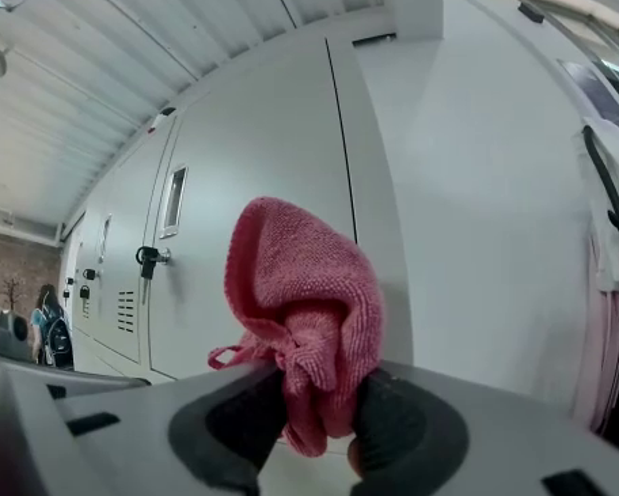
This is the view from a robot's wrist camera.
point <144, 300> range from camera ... 9 in.
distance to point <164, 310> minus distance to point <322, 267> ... 5 in.
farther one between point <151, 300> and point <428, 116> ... Point <151, 300>.
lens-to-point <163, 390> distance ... 2 in.
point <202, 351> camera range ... 7 in.
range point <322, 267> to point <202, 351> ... 7 in.
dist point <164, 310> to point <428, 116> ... 14 in.
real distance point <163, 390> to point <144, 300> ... 10 in.
